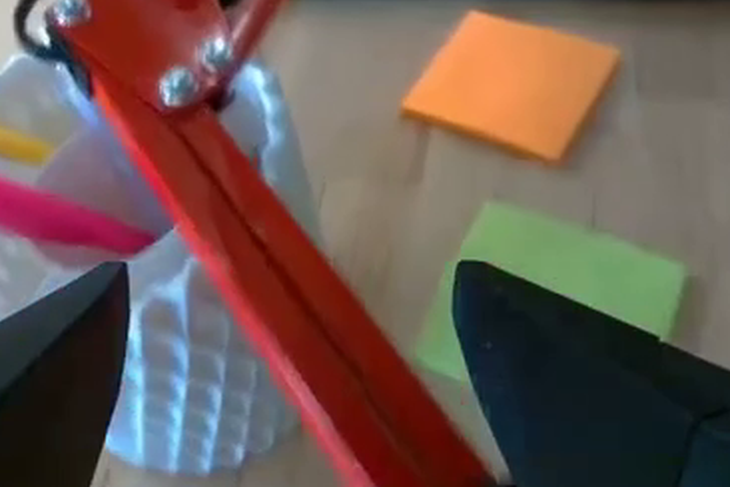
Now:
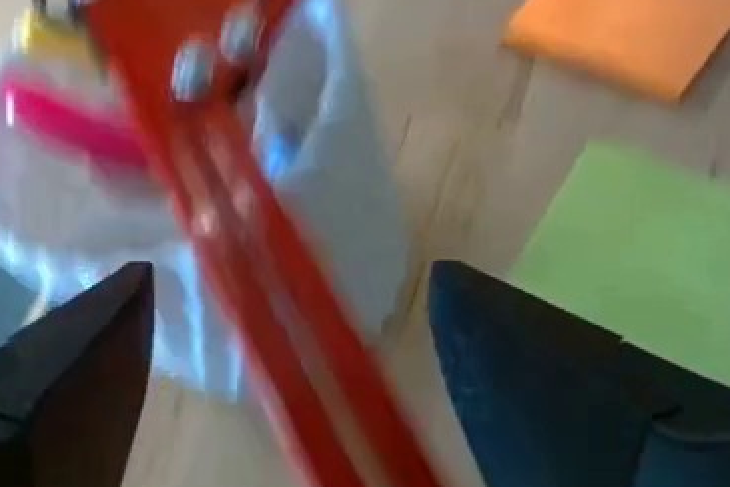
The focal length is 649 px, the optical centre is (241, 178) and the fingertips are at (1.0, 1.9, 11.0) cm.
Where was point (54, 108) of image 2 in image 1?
out of view
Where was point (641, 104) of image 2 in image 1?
[524, 167]
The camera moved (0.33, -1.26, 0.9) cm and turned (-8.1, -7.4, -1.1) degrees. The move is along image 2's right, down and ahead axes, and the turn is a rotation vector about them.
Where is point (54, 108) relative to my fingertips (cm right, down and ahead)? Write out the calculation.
In image 1: out of view, so can't triangulate
Estimated depth ≈ 18.6 cm
Right of the camera = (x - centre x) · depth / focal length = (54 - 241) · 18.6 / 649 = -5.4 cm
Down from the camera = (y - centre y) · depth / focal length = (108 - 178) · 18.6 / 649 = -2.0 cm
From the fingertips = (right, down, depth) - fingertips = (-5.4, -2.0, 18.6) - (1.0, 1.9, 11.0) = (-6.4, -3.9, 7.6) cm
Would closing now pinch that exact spot? no
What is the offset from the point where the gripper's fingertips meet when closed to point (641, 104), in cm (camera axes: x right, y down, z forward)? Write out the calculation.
In image 1: (524, 167)
Lens distortion: small
Corrected for the turn = (524, 167) rotated by (8.1, 7.4, 1.1) degrees = (636, 77)
Parallax in y = 77 - 104 = -27 px
Pixels from centre = 77 - 178 = -101 px
Depth = (focal length · move down - pixels from centre · move ahead) / parallax = (649 · (-1.26) - (-101) · 0.9) / (-27) = (-817.74 - (-90.9)) / (-27) = -726.84 / (-27) = 26.9 cm
Right of the camera ≈ 16.8 cm
Down from the camera ≈ -3.1 cm
From the fingertips = (right, down, depth) - fingertips = (16.8, -3.1, 26.9) - (1.0, 1.9, 11.0) = (15.8, -5.0, 15.9) cm
Would closing now pinch that exact spot? no
